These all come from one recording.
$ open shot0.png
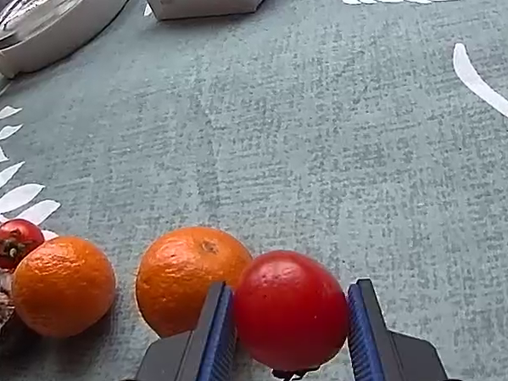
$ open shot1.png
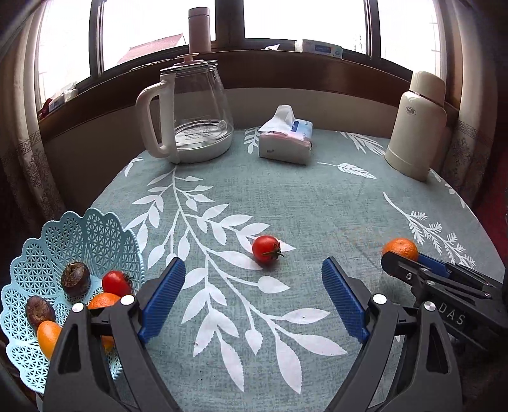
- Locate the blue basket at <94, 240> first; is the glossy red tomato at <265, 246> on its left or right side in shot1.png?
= right
